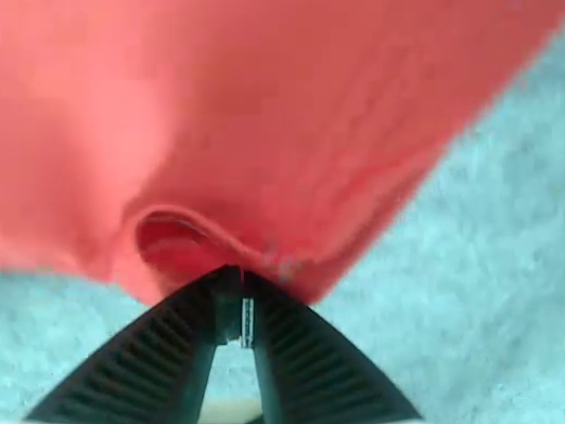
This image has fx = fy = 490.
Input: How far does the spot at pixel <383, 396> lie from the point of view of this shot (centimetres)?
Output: approx. 8.8 cm
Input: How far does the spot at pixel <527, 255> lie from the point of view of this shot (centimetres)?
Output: approx. 18.4 cm
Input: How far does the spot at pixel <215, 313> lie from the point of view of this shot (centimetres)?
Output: approx. 11.9 cm
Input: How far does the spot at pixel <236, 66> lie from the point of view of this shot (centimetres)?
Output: approx. 12.1 cm
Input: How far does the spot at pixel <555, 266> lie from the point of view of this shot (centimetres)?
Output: approx. 19.2 cm
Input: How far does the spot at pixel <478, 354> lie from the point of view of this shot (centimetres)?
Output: approx. 23.2 cm
